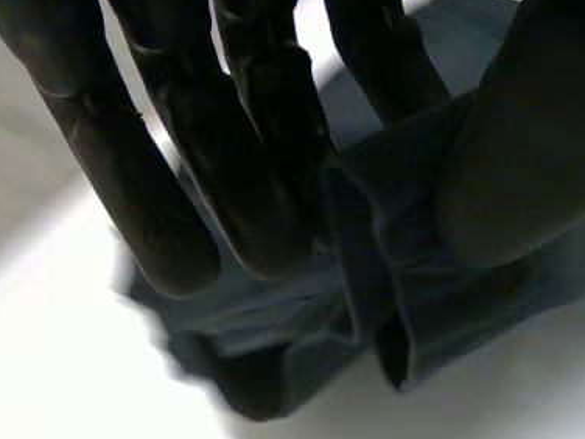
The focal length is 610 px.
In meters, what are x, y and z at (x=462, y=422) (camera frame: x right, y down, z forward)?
(0.084, 0.100, 0.286)

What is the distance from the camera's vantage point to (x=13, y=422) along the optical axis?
456 millimetres

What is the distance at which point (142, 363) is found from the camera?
0.432m

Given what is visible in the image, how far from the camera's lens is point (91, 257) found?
62.1 centimetres

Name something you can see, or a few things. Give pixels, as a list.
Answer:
- shorts (388, 265)

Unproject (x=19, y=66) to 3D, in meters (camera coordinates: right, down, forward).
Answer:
(-0.311, -0.173, 0.747)

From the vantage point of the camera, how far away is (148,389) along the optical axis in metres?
0.404

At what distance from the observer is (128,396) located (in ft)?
1.349

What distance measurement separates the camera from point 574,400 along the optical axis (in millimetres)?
264

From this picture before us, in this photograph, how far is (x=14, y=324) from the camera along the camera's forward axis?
0.593 meters

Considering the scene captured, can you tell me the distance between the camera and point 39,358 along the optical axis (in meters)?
0.511

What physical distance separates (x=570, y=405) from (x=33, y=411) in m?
0.375
